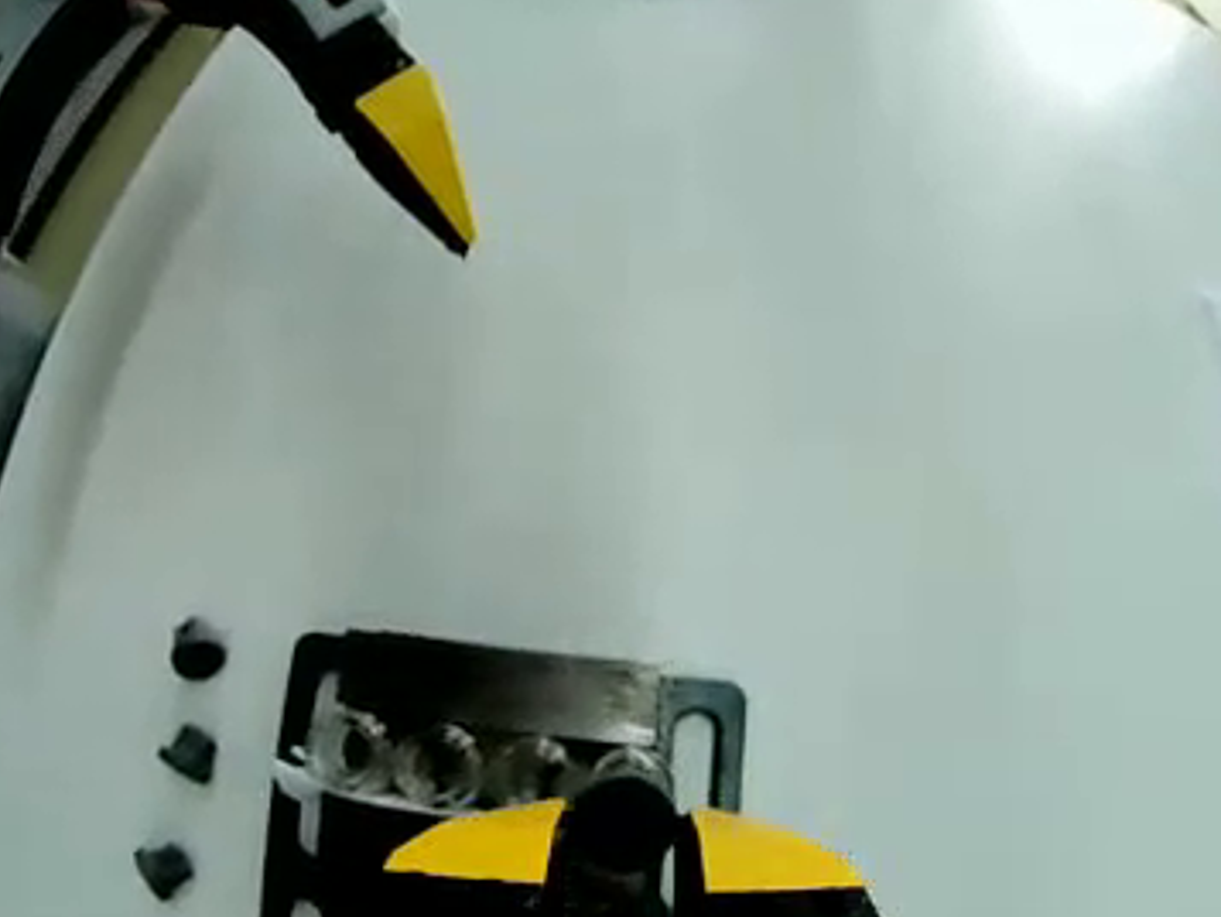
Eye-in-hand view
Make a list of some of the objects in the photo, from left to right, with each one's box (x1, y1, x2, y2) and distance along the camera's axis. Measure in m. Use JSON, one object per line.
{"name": "small black cap", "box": [133, 845, 195, 903], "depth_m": 0.168}
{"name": "small black cap", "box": [157, 722, 219, 787], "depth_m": 0.185}
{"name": "small black cap", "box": [171, 619, 229, 681], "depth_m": 0.197}
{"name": "small black cap", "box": [557, 773, 681, 879], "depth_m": 0.118}

